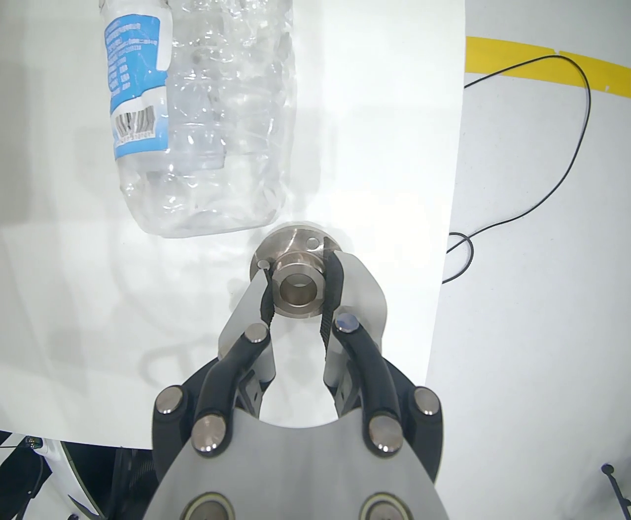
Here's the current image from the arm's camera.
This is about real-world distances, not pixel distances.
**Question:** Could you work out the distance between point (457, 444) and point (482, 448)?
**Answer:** approx. 114 millimetres

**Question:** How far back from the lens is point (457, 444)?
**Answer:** approx. 873 millimetres

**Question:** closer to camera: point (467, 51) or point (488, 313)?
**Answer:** point (467, 51)

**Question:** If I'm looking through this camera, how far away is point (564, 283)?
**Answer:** approx. 755 millimetres

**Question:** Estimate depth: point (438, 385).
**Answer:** approx. 820 millimetres

